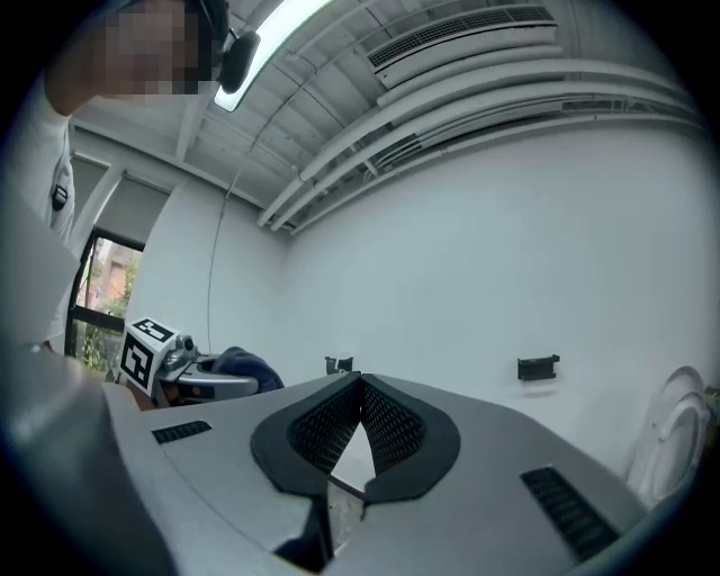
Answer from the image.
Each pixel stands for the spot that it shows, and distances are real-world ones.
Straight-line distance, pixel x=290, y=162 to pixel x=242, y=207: 0.8 m.
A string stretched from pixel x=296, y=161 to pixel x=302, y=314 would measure 1.5 m.
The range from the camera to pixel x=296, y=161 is 1.4 m.
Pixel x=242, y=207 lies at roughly 1.6 m from the camera.
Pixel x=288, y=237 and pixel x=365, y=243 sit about 1.3 m from each other.
